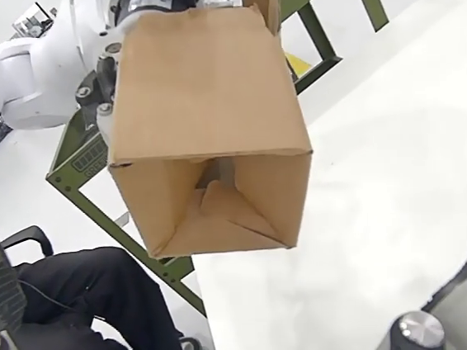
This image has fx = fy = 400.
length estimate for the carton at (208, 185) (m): 0.134
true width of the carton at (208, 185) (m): 0.083
